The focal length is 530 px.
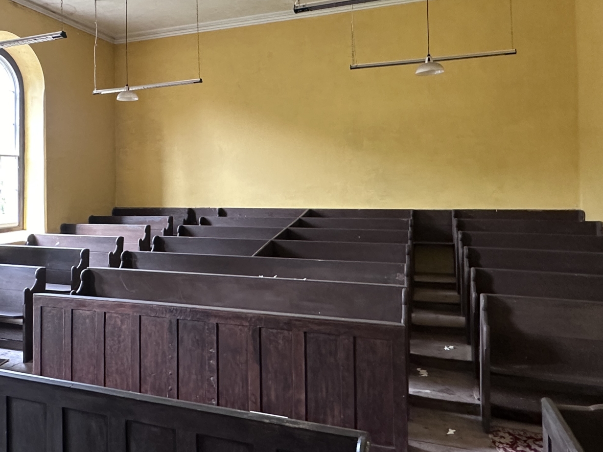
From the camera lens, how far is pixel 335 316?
331 cm

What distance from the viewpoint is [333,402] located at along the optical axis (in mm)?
2861

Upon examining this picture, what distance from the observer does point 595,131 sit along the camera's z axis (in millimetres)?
5574

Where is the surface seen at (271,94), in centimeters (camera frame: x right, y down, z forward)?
(-45, -182, 711)

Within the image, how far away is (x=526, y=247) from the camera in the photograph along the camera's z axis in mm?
4928

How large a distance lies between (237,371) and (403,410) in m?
0.87

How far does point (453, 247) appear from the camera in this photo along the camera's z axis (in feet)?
20.4

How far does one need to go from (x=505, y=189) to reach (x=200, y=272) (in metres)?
4.13

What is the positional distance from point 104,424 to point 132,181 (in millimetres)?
6182

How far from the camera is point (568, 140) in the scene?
21.0 ft

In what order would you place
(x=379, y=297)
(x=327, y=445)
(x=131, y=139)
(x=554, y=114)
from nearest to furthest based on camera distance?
1. (x=327, y=445)
2. (x=379, y=297)
3. (x=554, y=114)
4. (x=131, y=139)

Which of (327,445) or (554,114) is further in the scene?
(554,114)

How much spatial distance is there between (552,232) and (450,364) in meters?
2.13

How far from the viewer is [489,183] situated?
21.8ft

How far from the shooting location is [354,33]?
678cm

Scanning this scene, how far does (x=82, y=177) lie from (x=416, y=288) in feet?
14.6

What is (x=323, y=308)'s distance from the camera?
3.35 meters

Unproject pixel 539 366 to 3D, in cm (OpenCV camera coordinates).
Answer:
(120, 71, 311)

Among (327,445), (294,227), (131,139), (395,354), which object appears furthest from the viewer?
(131,139)

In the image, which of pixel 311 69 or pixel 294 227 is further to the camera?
pixel 311 69

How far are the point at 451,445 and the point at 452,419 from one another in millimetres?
312

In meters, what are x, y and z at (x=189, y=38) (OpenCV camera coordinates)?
(-1.64, -2.73, 7.32)

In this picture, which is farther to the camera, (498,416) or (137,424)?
(498,416)
